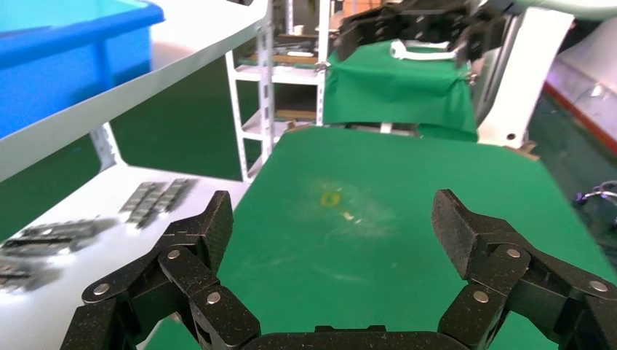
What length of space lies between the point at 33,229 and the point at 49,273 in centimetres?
13.1

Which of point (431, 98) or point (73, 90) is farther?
point (431, 98)

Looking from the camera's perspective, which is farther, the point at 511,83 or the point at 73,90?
the point at 511,83

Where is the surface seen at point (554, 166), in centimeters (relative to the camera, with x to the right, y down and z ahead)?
(173.7, -8.7, 221.8)

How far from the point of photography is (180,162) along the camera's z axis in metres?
2.088

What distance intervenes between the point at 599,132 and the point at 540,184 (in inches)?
104.55

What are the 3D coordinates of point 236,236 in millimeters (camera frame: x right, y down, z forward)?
(-115, 90, 497)

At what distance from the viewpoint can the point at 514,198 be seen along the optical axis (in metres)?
0.596

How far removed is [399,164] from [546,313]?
0.602m

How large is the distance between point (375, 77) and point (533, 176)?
74.4 cm

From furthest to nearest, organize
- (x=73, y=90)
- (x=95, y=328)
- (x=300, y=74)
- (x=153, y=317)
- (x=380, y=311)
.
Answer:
(x=300, y=74) → (x=380, y=311) → (x=73, y=90) → (x=153, y=317) → (x=95, y=328)

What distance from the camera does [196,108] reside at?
2.789 meters

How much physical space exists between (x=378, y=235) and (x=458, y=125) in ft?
3.044

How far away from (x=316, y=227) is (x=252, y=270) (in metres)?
0.128

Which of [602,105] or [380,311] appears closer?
[380,311]

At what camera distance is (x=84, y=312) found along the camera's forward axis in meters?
0.083

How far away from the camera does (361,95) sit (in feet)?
4.294

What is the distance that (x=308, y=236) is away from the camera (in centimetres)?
50.1

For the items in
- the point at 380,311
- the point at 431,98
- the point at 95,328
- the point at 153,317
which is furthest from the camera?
the point at 431,98

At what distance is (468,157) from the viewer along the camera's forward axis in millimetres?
713

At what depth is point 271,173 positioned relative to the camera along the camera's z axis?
2.100 feet

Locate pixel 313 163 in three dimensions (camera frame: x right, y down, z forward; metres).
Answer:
(0.010, -0.032, 0.674)

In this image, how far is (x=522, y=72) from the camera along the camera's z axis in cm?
155.9
